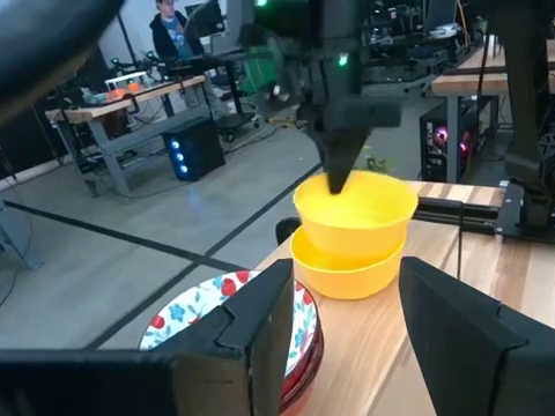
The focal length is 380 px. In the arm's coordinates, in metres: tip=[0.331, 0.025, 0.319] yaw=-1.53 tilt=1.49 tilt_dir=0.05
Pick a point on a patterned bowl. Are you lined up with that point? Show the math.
Patterned bowl: at (204, 296)
Where the gripper would land if it went straight down: below the image
Error right in the image ~ -0.117 m
Error up in the image ~ 0.145 m
Image right, in the arm's axes = (cos(yaw), sin(yaw)) = (cos(-1.53), sin(-1.53)) = (0.041, -0.999)
Image up, in the arm's axes = (-sin(yaw), cos(yaw)) = (0.999, 0.041)
Move = error right * image right + error up * image up = -0.117 * (0.041, -0.999) + 0.145 * (0.999, 0.041) = (0.140, 0.123) m
New position = tip + move = (0.331, 0.025) + (0.140, 0.123) = (0.471, 0.148) m
Length of the move = sqrt(0.140**2 + 0.123**2) = 0.186 m
Lined up (within 0.02 m)? 0.186 >= 0.02, so no
